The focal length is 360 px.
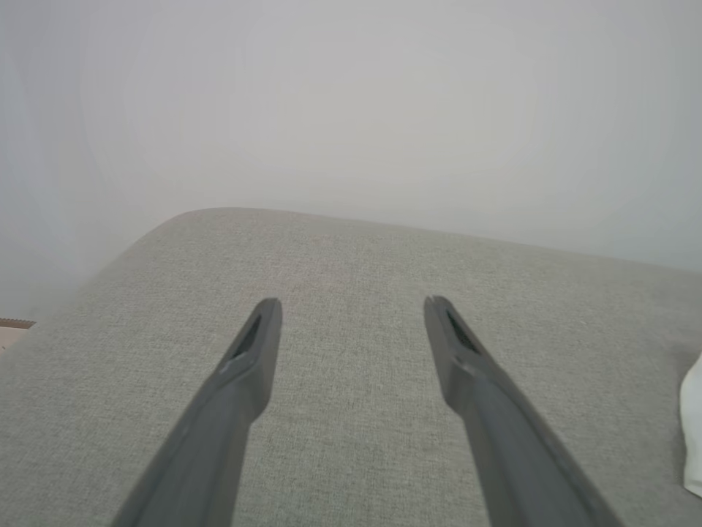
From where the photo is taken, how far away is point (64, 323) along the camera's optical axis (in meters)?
0.281

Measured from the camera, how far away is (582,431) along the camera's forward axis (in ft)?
0.718

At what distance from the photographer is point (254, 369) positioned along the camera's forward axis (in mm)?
77

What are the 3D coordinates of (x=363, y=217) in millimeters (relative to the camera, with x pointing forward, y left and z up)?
(644, -21, 81)

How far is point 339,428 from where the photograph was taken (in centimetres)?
21.5

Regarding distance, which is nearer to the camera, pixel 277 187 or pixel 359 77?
pixel 359 77

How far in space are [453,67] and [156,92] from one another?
1.512 ft

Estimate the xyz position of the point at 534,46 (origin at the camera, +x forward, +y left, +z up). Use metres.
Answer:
(0.468, -0.246, 0.292)

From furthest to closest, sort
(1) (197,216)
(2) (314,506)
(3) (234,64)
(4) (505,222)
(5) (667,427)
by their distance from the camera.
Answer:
(4) (505,222) > (3) (234,64) > (1) (197,216) > (5) (667,427) > (2) (314,506)

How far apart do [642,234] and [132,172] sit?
91.0 centimetres

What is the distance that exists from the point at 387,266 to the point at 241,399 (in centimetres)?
29.3

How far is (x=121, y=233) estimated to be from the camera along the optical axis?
0.738 meters

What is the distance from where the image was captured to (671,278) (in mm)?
371

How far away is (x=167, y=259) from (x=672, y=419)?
427mm

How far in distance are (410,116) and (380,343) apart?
1.296 feet

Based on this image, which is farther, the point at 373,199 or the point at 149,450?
the point at 373,199

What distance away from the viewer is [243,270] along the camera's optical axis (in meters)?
0.343

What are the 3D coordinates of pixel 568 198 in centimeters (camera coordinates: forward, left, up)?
(58.2, -35.6, 10.6)

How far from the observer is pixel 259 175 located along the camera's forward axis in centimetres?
62.5

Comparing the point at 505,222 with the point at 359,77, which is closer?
the point at 359,77

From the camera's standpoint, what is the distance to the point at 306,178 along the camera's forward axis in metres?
0.617

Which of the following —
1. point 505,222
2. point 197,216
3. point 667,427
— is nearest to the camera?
point 667,427

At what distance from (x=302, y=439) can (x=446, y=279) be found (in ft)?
0.649
